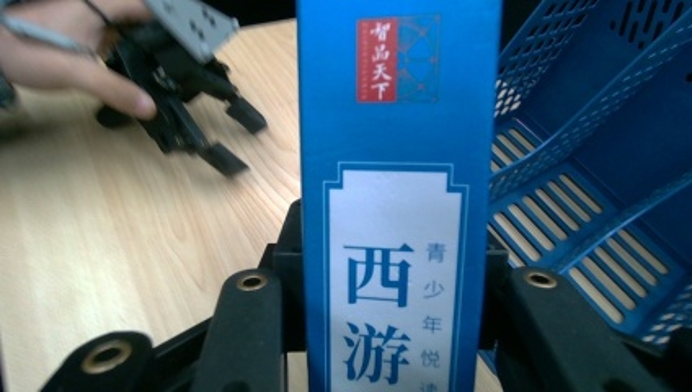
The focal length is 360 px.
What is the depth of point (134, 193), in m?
0.317
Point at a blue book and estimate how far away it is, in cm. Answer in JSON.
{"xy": [399, 188], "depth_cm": 6.5}
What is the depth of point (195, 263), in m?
0.288
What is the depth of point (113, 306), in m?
0.258
